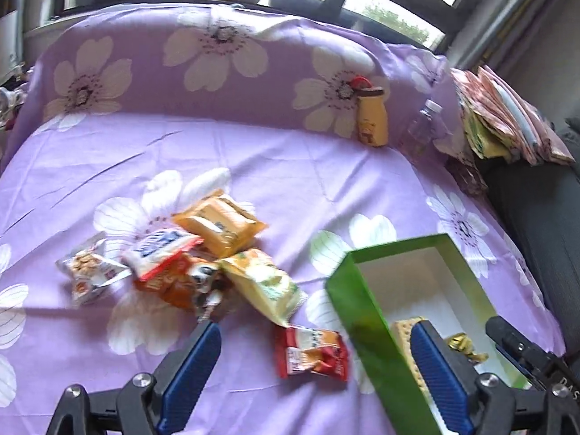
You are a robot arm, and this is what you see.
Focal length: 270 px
**Question:** Sorting the image centre and the white-and-red bag at (161, 249) by x descending, which comes first, the centre or the object?
Options: the object | the centre
**Answer:** the centre

**Question:** Turn this picture upside down. Is the yellow bottle at (372, 115) then on the right or left of the small silver-white packet at (90, 271)?
Options: left | right
**Answer:** left

**Question:** If the arms must not cross, with one working from the image's left and the other from its right, which object goes to the right arm, the orange packet at (219, 224) or the small silver-white packet at (90, 271)?
Options: the small silver-white packet | the orange packet
**Answer:** the orange packet

**Question:** For a person facing the camera, which one is on their right, the orange packet at (219, 224) or the yellow bottle at (372, 115)?
Options: the yellow bottle | the orange packet
**Answer:** the orange packet

**Question:** Which of the red packet at (311, 352) or the orange packet at (219, 224) leaves more empty space between itself and the bottom of the image?
Options: the orange packet | the red packet
**Answer:** the orange packet

